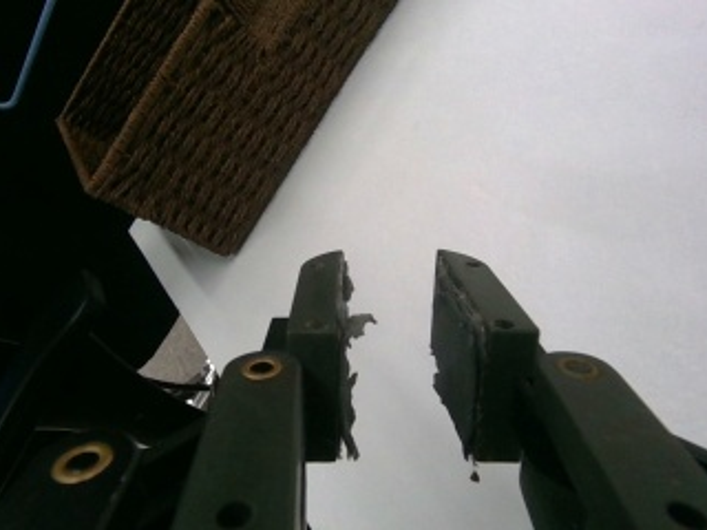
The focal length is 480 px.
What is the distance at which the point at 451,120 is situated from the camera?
11.55 inches

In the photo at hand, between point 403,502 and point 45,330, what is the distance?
40.2 cm

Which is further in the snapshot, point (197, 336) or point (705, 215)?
point (197, 336)

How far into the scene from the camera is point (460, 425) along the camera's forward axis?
0.280 ft

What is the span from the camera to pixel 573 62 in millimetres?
251

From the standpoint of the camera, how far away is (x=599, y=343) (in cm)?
19.4

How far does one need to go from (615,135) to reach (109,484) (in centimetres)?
24.0

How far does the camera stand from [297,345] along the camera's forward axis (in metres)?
0.077

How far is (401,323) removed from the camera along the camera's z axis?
0.263 metres

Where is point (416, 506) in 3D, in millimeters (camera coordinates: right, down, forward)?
(29, 111, 219)

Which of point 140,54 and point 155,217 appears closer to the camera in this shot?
point 155,217

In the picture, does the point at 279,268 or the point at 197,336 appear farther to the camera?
the point at 197,336

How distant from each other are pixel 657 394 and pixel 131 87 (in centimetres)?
56.0

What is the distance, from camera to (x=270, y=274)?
1.171ft

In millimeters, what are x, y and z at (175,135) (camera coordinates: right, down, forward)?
(-123, -89, 330)

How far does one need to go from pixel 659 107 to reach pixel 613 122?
0.019 metres

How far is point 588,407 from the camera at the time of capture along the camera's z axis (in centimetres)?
6.2

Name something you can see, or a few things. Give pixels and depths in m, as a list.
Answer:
- desk (599, 166): 0.221 m
